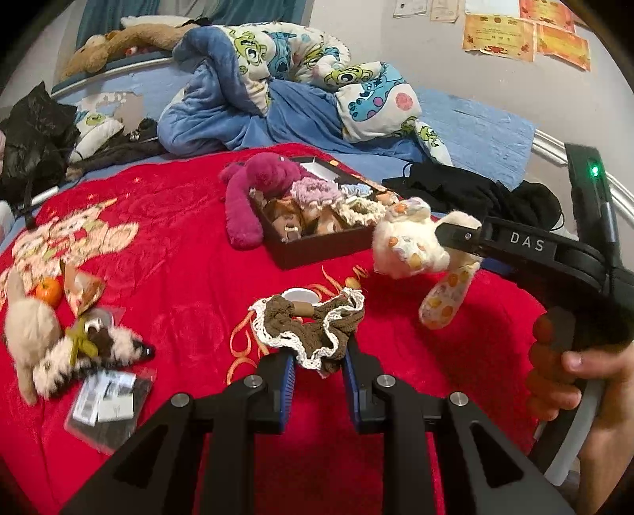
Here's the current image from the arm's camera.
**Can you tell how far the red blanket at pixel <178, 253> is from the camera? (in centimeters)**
Somewhere near 25.7 centimeters.

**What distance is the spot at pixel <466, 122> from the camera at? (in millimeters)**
Estimated at 746 millimeters.

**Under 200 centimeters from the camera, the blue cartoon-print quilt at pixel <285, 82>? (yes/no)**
Yes.

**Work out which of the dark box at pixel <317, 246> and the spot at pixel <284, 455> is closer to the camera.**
It looks like the spot at pixel <284, 455> is nearer.

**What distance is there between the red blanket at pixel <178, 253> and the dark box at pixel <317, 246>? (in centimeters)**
Roughly 16.6 centimeters.

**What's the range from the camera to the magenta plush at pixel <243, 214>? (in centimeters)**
Its depth is about 26.8 centimeters.

